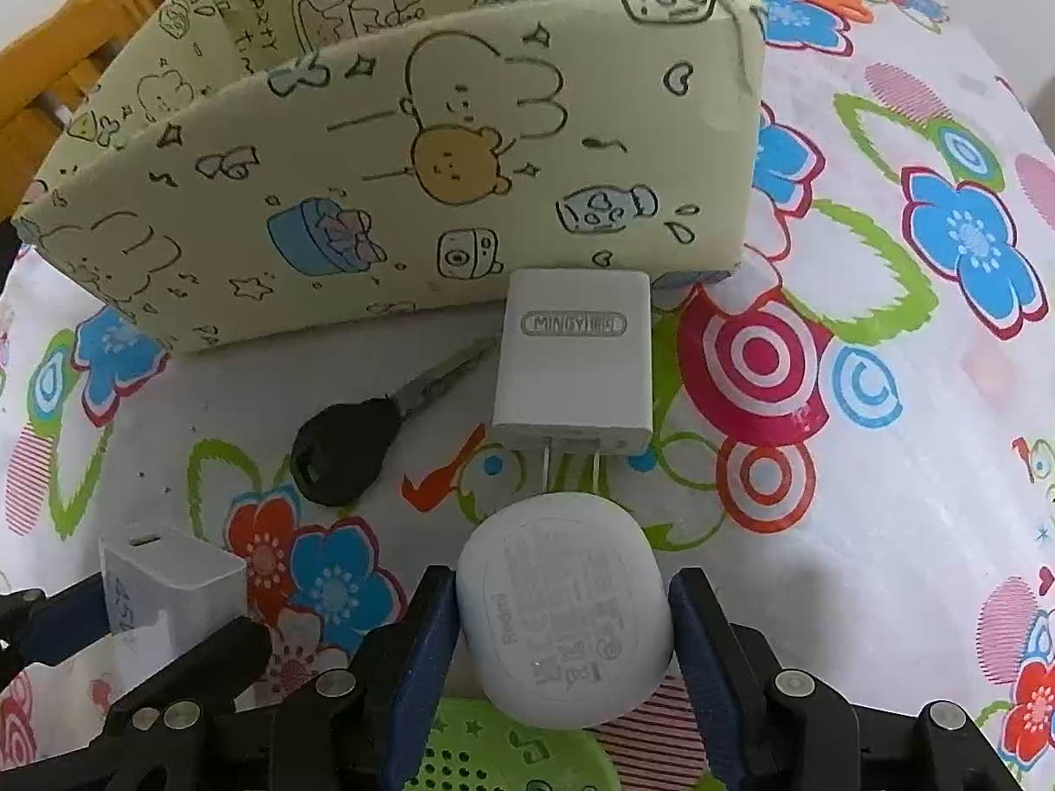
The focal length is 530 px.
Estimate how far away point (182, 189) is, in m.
0.088
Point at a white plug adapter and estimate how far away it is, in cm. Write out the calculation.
Pixel: (575, 332)
Endpoints: (499, 359), (650, 363)
Size in the image = √((650 - 499)² + (363 - 359)²) = 151 px
Real size ≈ 3.8 cm
Distance from the camera = focal length · real size / size in the image = 530 · 3.8 / 151 = 13.3 cm
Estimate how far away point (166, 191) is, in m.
0.087
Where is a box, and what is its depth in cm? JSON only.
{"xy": [431, 91], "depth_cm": 7.9}
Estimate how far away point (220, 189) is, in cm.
9.2
